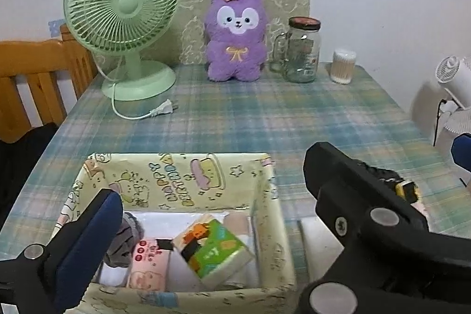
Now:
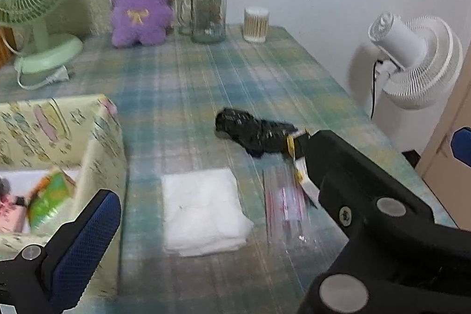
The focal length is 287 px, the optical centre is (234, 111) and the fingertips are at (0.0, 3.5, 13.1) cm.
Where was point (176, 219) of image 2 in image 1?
[323, 257]
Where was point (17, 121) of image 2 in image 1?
[167, 172]
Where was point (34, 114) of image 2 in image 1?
[189, 166]
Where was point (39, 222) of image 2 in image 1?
[210, 270]
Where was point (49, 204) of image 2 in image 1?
[219, 253]
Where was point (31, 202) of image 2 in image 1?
[189, 249]
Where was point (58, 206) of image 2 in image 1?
[232, 255]
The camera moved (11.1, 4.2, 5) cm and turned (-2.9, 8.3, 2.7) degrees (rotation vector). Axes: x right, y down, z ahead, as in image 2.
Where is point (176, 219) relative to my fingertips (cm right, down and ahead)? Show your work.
Same point in image 1: (323, 257)
Lens distortion: too large to triangulate
Estimated depth ~ 23.1 cm
Right of the camera ~ -5.1 cm
Down from the camera ~ 9.3 cm
Offset = (right, down, depth) - fingertips = (-5.1, 9.3, 23.1) - (0.0, 3.5, 13.1) = (-5.1, 5.8, 10.0) cm
Between the fingers? no
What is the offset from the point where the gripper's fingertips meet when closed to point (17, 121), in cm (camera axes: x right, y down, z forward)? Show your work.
Same point in image 1: (167, 172)
Lens distortion: too large to triangulate
Estimated depth ~ 22.9 cm
Right of the camera ~ -22.0 cm
Down from the camera ~ 1.0 cm
Offset = (right, down, depth) - fingertips = (-22.0, 1.0, 22.9) - (0.0, 3.5, 13.1) = (-22.0, -2.5, 9.8) cm
Between the fingers? no
